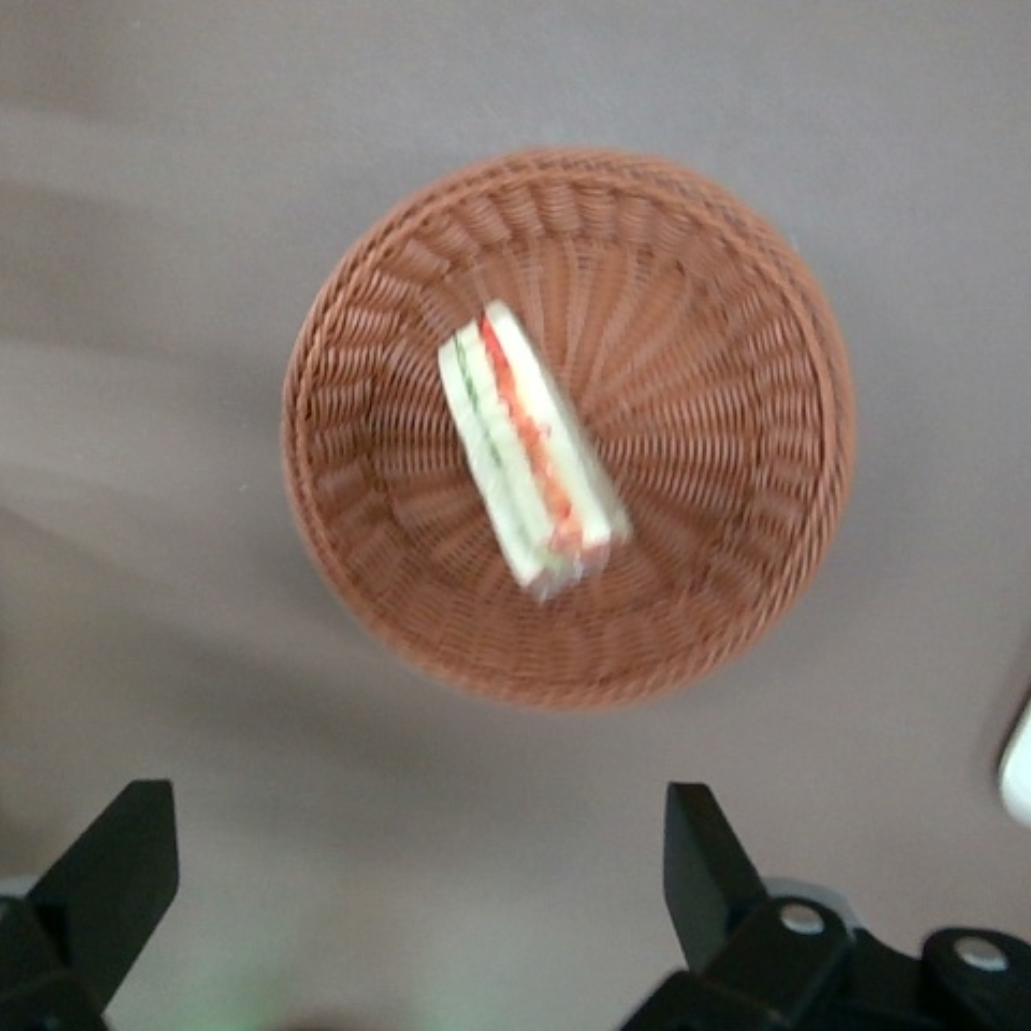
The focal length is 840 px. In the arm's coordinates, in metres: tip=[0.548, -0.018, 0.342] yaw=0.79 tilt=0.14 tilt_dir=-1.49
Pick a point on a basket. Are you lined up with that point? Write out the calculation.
Basket: pixel (681, 323)
Where the gripper would land: (505, 506)
Offset right in the image ≈ 0.088 m
Offset up in the image ≈ 0.079 m
Image right, in the arm's axes = (cos(yaw), sin(yaw)) = (cos(0.79), sin(0.79)) = (0.704, 0.710)
Image up, in the arm's axes = (-sin(yaw), cos(yaw)) = (-0.710, 0.704)
Move = offset right · image right + offset up · image up = 0.088 · (0.704, 0.710) + 0.079 · (-0.710, 0.704) = (0.006, 0.118) m
Goal = tip + move = (0.548, -0.018) + (0.006, 0.118) = (0.554, 0.100) m
Distance to move = √(0.006² + 0.118²) = 0.118 m
Lined up (within 0.02 m)? 0.118 ≥ 0.02, so no
